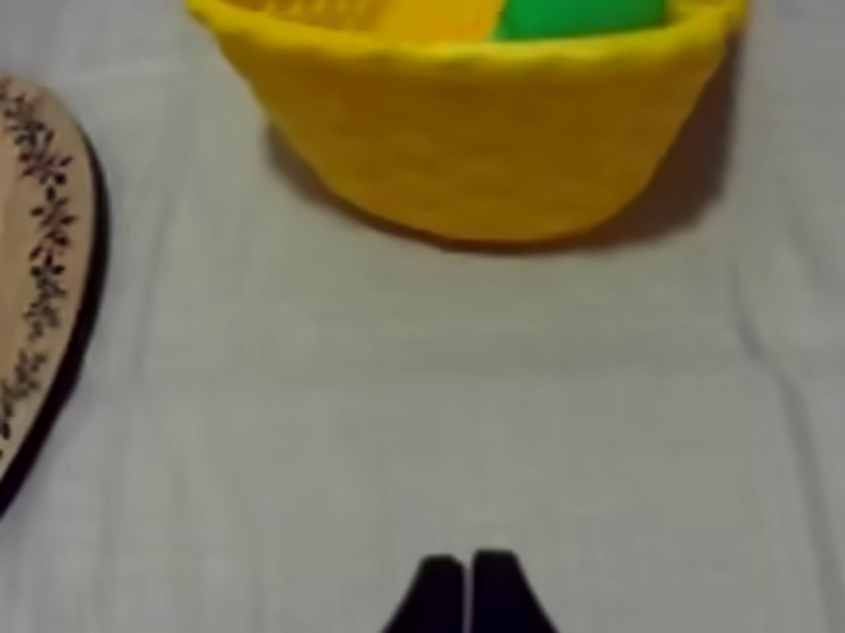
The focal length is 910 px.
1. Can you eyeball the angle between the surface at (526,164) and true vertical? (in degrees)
6
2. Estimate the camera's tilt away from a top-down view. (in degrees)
31
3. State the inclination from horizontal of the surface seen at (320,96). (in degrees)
84
